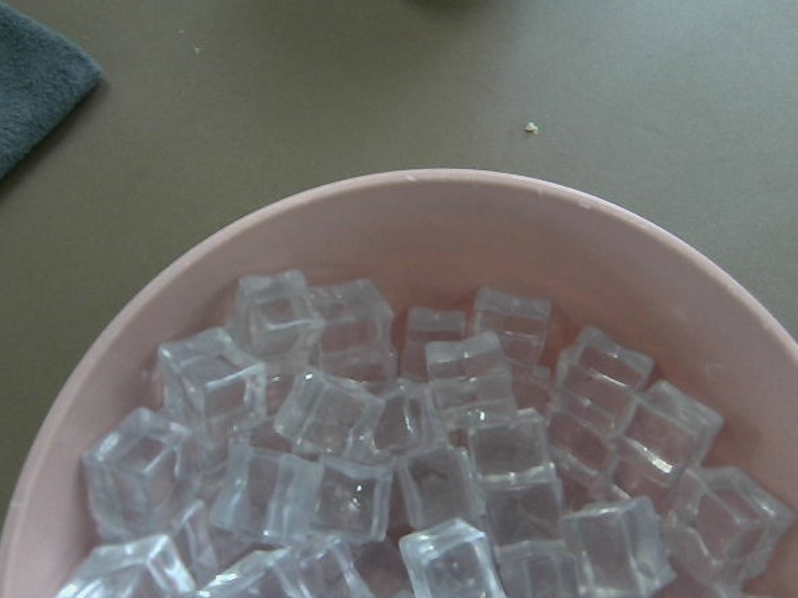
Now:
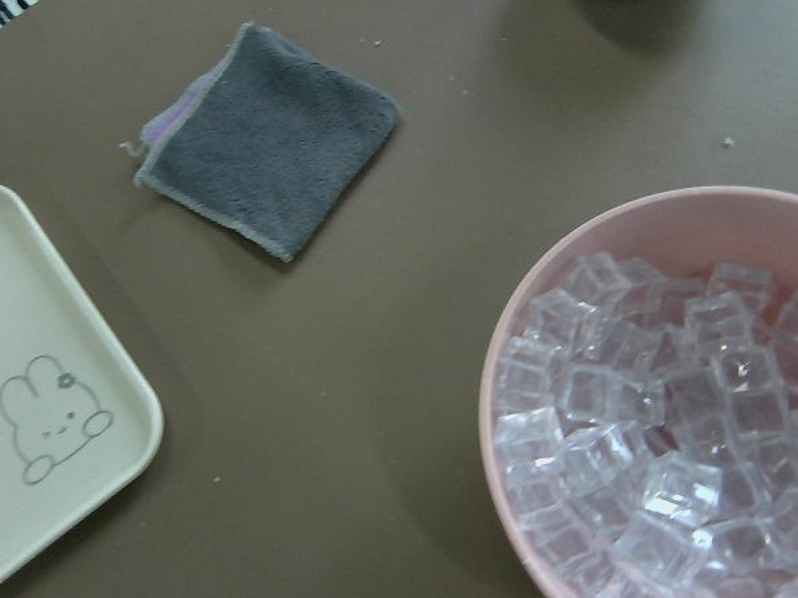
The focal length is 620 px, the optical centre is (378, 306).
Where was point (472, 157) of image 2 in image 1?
[196, 136]
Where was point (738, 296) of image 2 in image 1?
[496, 340]
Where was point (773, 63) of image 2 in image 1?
[593, 31]
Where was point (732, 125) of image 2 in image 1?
[539, 107]
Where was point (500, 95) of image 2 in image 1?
[243, 56]
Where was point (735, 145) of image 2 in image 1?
[540, 132]
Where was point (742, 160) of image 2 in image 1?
[548, 152]
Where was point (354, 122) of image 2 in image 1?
[25, 80]
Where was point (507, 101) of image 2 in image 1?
[251, 63]
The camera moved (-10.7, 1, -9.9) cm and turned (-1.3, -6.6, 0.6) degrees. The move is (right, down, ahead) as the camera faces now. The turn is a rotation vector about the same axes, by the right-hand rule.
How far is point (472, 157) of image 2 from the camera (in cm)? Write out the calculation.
Match in image 1: (196, 136)
Lens distortion: small
With the camera's turn undone = (196, 136) rotated by (1.3, 6.6, -0.6) degrees = (269, 127)
Parallax in x = 269 − 472 = -203 px
Pixels from centre = 269 − 378 = -109 px
Depth = (focal length × move right − pixels from centre × move ahead) ÷ parallax = (620 × (-10.7) − (-109) × (-9.9)) ÷ (-203) = (-6634 − 1079.1) ÷ (-203) = -7713.1 ÷ (-203) = 38.0 cm
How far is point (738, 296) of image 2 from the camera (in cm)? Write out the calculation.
Match in image 1: (496, 340)
Lens distortion: small
With the camera's turn undone = (496, 340) rotated by (1.3, 6.6, -0.6) degrees = (572, 325)
Parallax in x = 572 − 738 = -166 px
Pixels from centre = 572 − 378 = 194 px
Depth = (focal length × move right − pixels from centre × move ahead) ÷ parallax = (620 × (-10.7) − 194 × (-9.9)) ÷ (-166) = (-6634 − (-1920.6)) ÷ (-166) = -4713.4 ÷ (-166) = 28.4 cm
